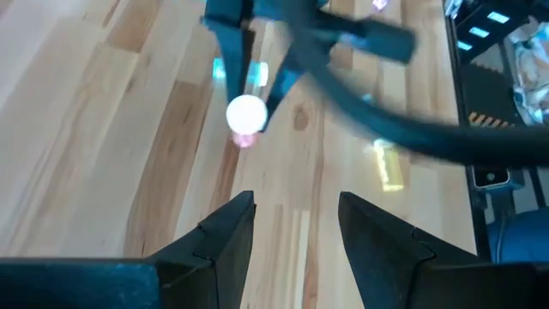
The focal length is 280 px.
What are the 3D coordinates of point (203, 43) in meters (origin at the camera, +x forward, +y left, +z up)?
(0.340, 0.089, 0.140)

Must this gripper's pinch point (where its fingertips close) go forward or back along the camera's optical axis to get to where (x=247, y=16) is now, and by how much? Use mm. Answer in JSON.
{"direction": "forward", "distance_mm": 74}

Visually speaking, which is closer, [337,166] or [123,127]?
[123,127]

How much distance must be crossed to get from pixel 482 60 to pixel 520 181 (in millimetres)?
2200

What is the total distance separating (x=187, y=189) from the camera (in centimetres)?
27.7

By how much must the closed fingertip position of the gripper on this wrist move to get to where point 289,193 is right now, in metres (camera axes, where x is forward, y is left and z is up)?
(0.196, -0.004, -0.021)

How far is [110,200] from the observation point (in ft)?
0.834

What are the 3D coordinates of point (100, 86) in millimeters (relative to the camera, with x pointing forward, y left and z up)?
(287, 183, 73)

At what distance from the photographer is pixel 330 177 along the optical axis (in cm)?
32.7

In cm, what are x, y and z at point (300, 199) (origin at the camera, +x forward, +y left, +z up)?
(30.7, -2.7, -4.7)

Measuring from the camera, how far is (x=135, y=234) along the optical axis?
0.250 metres

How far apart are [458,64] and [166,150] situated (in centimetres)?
48.8

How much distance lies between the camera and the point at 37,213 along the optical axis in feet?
0.771

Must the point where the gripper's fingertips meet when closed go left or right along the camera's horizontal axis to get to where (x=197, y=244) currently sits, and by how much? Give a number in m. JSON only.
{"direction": "left", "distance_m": 0.028}

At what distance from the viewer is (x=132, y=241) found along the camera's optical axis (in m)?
0.248

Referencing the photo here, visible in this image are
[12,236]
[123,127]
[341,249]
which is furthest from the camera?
[341,249]

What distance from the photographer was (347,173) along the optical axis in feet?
1.100

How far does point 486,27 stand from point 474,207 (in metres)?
0.494

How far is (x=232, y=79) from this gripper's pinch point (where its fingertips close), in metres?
0.122

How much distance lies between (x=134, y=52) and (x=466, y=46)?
74.4 cm

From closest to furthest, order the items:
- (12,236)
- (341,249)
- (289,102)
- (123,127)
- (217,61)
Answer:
1. (12,236)
2. (123,127)
3. (341,249)
4. (217,61)
5. (289,102)

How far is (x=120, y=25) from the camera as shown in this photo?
12.49 inches

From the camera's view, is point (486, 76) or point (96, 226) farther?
point (486, 76)

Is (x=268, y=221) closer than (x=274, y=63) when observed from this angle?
Yes

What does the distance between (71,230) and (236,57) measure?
205 mm

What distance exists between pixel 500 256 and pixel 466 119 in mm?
200

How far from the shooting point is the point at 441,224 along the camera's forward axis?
1.142 feet
